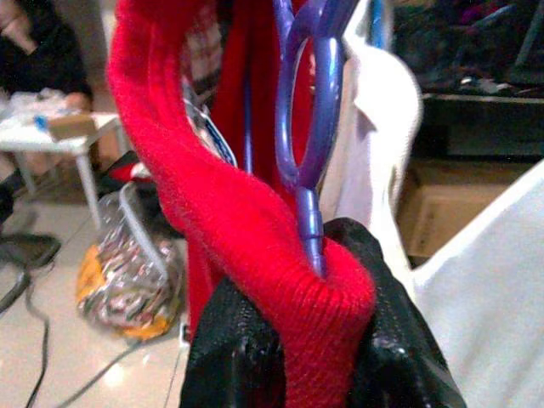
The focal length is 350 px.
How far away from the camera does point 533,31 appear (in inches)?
28.79

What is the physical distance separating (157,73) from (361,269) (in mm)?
92

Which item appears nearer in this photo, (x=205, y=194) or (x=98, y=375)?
(x=205, y=194)

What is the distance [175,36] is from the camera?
0.394 feet

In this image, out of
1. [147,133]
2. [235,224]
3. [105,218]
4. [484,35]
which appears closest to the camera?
[235,224]

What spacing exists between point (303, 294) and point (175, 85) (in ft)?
0.299

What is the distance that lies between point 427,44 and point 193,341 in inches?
41.21

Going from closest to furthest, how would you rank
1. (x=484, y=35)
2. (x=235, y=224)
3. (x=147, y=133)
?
(x=235, y=224) < (x=147, y=133) < (x=484, y=35)

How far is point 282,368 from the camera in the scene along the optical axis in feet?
0.187

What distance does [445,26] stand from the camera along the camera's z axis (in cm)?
89.5

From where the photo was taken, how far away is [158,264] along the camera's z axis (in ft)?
3.119

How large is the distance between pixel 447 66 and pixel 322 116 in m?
0.983

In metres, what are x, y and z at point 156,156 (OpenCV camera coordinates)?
(-0.027, -0.011, 0.082)

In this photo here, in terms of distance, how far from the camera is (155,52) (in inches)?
4.51

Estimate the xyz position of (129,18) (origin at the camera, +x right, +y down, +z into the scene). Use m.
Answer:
(-0.044, -0.058, 0.108)

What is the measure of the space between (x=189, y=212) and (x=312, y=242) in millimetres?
26

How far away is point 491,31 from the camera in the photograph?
790 millimetres

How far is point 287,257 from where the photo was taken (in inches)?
2.34

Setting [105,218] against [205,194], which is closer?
[205,194]

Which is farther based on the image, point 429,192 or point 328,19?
point 429,192

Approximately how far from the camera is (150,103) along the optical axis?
10.5cm

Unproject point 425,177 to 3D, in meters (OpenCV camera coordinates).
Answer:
(0.452, -0.072, 0.995)

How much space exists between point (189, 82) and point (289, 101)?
0.140 feet
